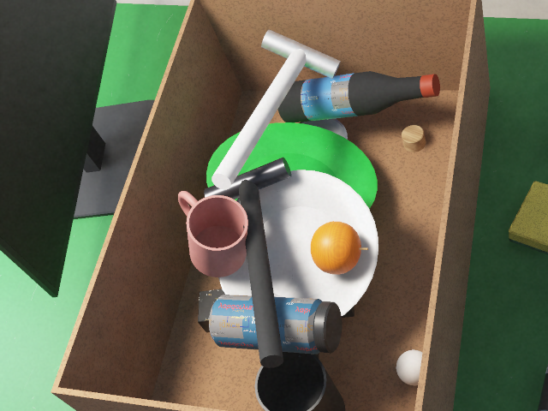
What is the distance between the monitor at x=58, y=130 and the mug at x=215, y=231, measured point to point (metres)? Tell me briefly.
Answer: 0.32 metres or so.
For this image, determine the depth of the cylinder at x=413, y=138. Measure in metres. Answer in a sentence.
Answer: It's roughly 1.20 metres from the lens.
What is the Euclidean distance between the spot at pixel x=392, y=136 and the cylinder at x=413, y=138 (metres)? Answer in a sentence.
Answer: My estimate is 0.05 metres.
